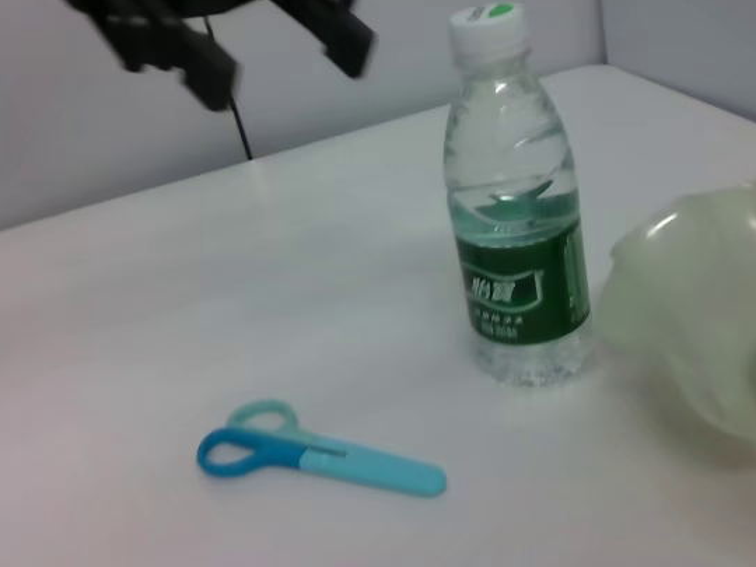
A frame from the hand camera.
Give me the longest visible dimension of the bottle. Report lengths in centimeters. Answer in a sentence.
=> The estimate for the length of the bottle is 17.6 cm.
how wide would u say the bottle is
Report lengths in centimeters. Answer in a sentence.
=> A grasp on the bottle requires a jaw opening of about 5.8 cm.
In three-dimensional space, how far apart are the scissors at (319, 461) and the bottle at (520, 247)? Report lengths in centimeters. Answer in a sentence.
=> distance from the scissors to the bottle is roughly 13.0 cm
